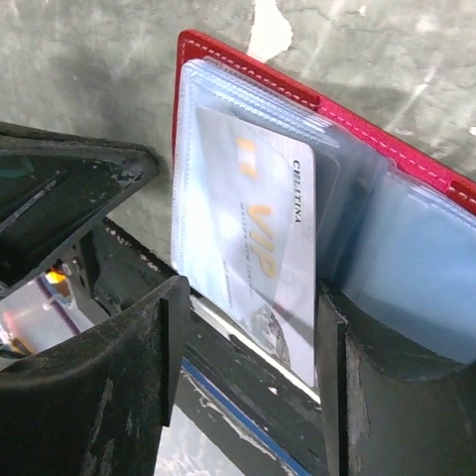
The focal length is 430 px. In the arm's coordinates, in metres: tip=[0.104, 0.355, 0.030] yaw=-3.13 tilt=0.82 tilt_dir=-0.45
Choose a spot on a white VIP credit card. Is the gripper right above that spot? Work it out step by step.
White VIP credit card: pixel (242, 247)
Spot straight below the gripper: (251, 288)
Offset right in the picture ≈ -0.004 m
Offset up in the picture ≈ 0.015 m
Picture right, in the arm's axes = (cos(yaw), sin(yaw)) = (cos(-3.13), sin(-3.13)) = (-1.000, -0.012)
Picture up, in the arm's axes = (-sin(yaw), cos(yaw)) = (0.012, -1.000)
Move = offset right × picture right + offset up × picture up = -0.004 × (-1.000, -0.012) + 0.015 × (0.012, -1.000) = (0.004, -0.015) m
Target = tip + move = (0.104, 0.355) + (0.004, -0.015) = (0.108, 0.340) m
Length of the move = √(0.004² + (-0.015)²) = 0.016 m
Lined up (within 0.02 m)? 0.016 < 0.02, so yes
